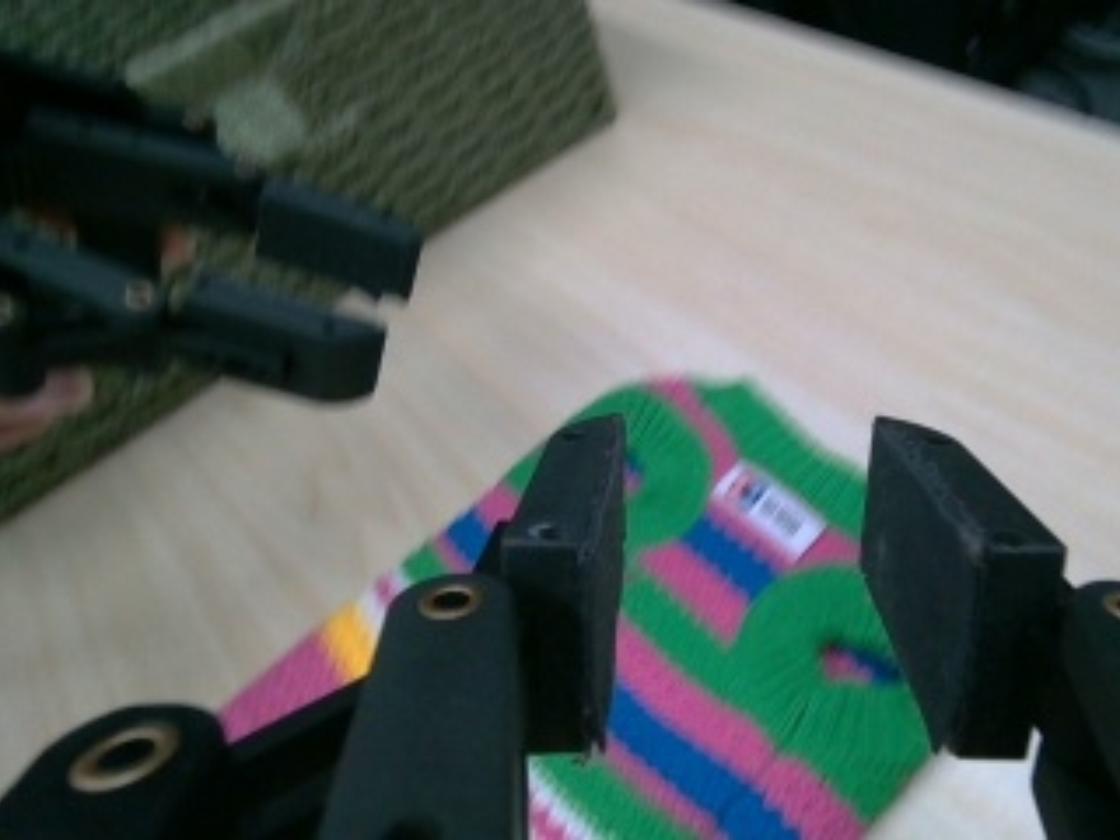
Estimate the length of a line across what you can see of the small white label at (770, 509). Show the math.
Real span ≈ 3.7 cm
Edges: (725, 473), (809, 541)
Span in the image = sqrt((809 - 725)^2 + (541 - 473)^2) = 108 px
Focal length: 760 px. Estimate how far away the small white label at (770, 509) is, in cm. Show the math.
Distance = focal length * real span / span in the image = 760 * 3.7 / 108 = 26.0 cm
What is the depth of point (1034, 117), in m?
0.35
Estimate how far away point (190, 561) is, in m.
0.29
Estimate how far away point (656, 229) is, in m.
0.36
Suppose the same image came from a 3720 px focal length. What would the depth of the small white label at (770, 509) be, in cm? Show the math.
Distance = focal length * real span / span in the image = 3720 * 3.7 / 108 = 127.4 cm
